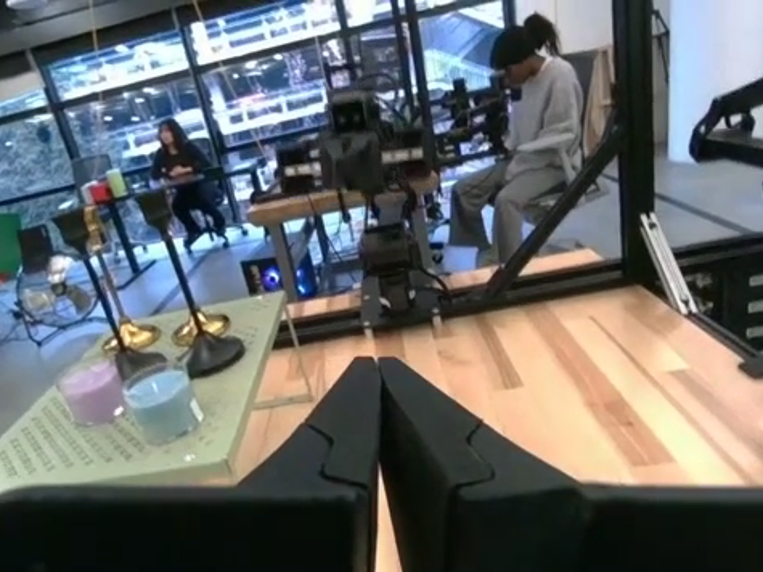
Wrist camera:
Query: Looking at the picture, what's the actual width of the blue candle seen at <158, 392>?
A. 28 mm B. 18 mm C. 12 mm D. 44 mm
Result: D
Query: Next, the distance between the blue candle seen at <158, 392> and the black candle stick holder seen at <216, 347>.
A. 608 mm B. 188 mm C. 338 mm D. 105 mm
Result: D
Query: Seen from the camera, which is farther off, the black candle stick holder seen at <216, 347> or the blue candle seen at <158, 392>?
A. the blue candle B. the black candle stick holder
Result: B
